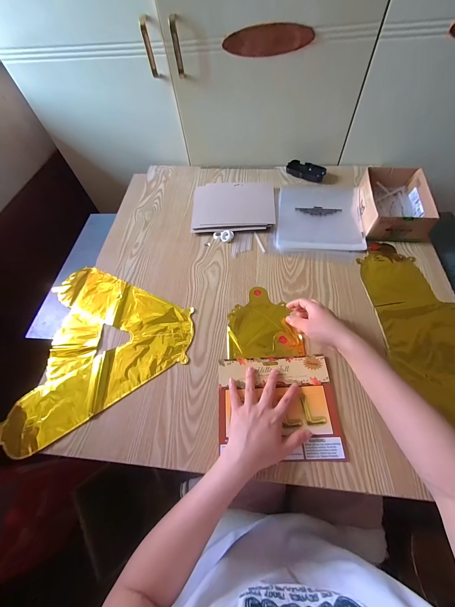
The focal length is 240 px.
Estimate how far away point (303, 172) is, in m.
0.69
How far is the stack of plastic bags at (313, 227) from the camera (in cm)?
61.3
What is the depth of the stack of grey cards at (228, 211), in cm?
63.9
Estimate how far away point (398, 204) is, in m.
0.54
